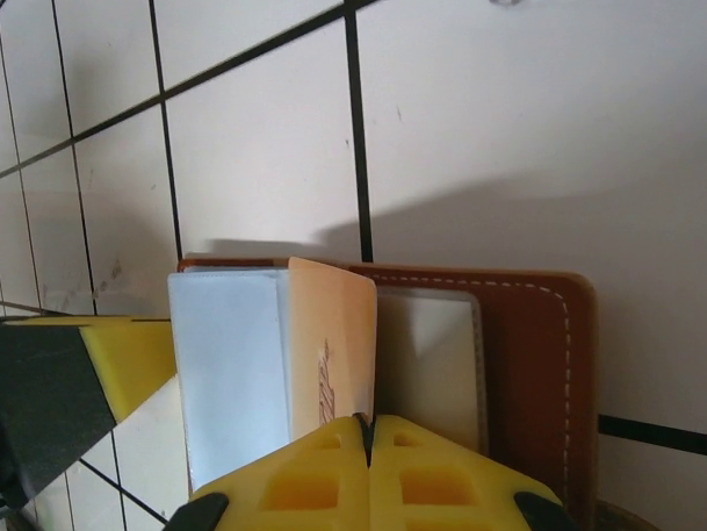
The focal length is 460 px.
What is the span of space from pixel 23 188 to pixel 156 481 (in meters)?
0.223

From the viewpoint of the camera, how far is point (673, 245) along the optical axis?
80 millimetres

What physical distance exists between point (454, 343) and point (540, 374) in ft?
0.055

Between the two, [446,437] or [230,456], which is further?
[230,456]

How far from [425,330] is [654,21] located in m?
0.068

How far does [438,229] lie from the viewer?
0.361 ft

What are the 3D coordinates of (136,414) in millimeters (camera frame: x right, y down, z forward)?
(-115, 78, 240)

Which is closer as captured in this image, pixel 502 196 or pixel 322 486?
pixel 322 486

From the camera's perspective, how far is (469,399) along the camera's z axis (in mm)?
90

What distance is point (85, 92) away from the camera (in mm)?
232

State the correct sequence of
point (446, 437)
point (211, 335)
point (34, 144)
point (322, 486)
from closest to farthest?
point (322, 486) < point (446, 437) < point (211, 335) < point (34, 144)

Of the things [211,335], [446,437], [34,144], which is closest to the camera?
[446,437]

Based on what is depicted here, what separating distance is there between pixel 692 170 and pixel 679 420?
4.5 centimetres

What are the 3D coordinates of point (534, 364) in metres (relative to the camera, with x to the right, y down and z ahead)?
(0.034, 0.018, 0.085)

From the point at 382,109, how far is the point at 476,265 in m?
0.046

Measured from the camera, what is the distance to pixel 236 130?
0.156m

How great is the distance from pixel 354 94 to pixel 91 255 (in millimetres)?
198

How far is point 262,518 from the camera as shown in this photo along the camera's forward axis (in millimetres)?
58

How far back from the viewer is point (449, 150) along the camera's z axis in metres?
0.106

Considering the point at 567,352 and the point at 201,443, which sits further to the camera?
the point at 201,443

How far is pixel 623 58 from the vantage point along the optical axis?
0.082m

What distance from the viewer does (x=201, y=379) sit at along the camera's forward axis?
0.525 feet

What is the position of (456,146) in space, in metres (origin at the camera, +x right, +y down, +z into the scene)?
(0.024, -0.027, 0.105)
